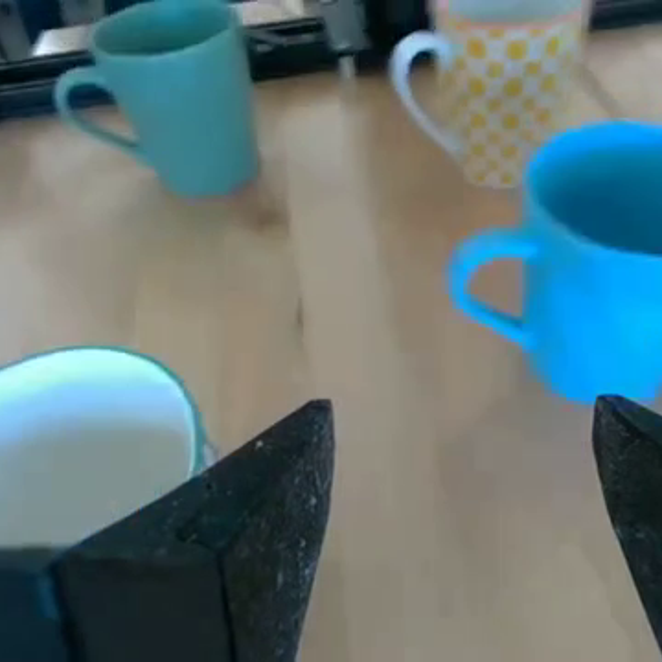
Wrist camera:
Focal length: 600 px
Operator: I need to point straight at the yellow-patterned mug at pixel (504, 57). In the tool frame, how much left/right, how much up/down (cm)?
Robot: right: 4.3 centimetres, then up: 8.1 centimetres
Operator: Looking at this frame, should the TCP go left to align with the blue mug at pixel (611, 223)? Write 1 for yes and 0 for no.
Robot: 0
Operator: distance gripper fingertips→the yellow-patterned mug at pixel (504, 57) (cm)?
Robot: approximately 26.4 centimetres
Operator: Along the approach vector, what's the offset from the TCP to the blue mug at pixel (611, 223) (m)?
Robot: approximately 0.178 metres
